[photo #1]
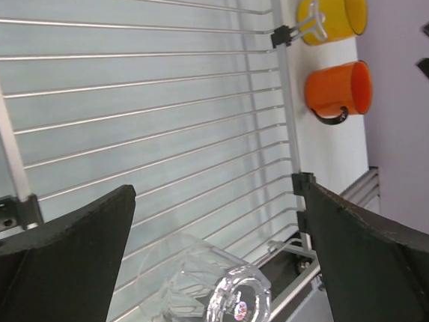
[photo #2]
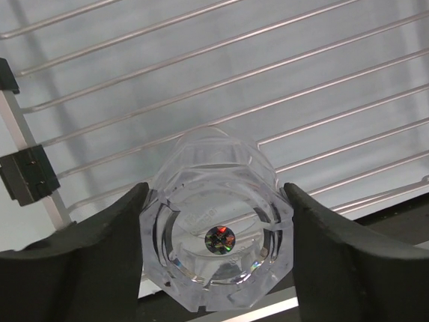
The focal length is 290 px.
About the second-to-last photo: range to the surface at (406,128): 67.3 cm
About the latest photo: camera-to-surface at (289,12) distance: 22.7 cm
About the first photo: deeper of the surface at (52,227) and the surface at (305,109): the surface at (305,109)
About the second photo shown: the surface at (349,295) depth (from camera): 6.8 cm
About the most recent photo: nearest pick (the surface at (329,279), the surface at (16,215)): the surface at (329,279)
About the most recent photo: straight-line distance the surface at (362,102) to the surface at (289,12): 9.7 cm
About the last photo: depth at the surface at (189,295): 12.2 cm
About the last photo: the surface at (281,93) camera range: 24.2 cm
